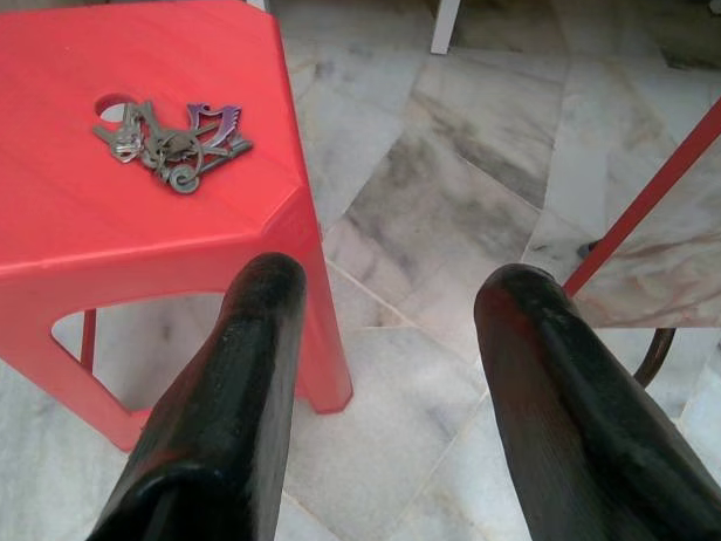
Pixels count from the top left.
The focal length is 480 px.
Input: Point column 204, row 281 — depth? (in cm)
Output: 33.2 cm
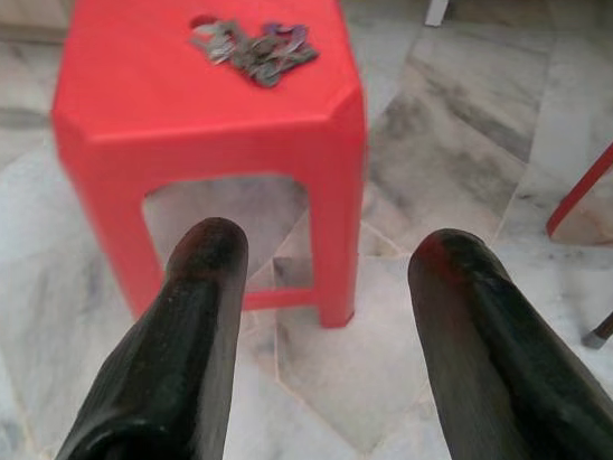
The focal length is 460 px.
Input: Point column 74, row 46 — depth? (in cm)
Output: 40.5 cm
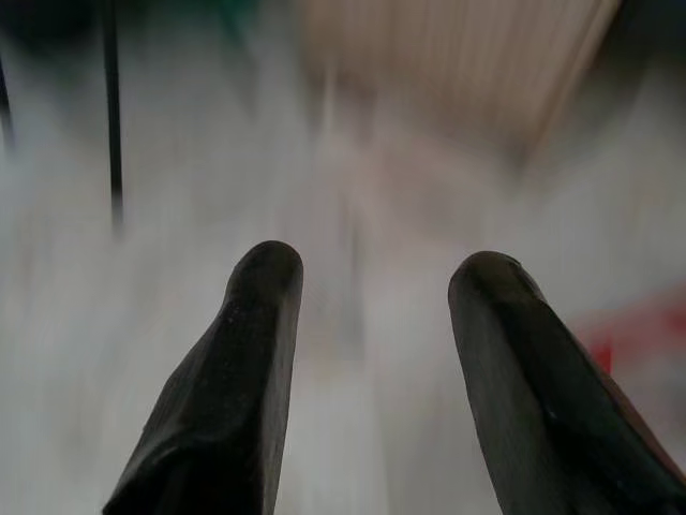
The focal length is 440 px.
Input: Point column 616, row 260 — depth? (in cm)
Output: 82.5 cm
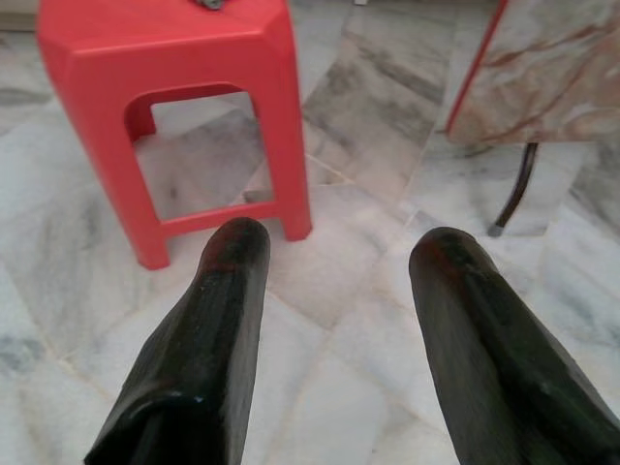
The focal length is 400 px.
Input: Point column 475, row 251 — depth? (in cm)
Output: 8.7 cm
